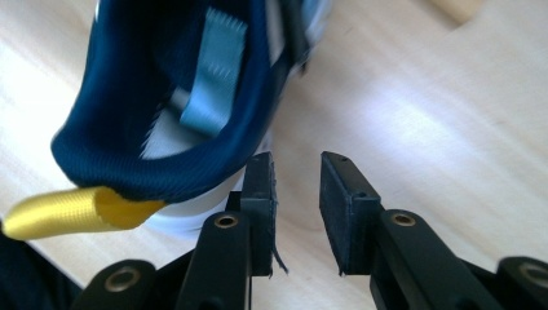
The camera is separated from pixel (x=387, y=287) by 7 cm.
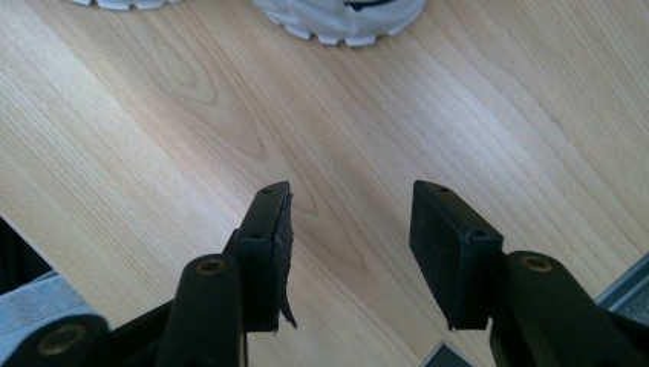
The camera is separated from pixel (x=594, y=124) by 18 cm.
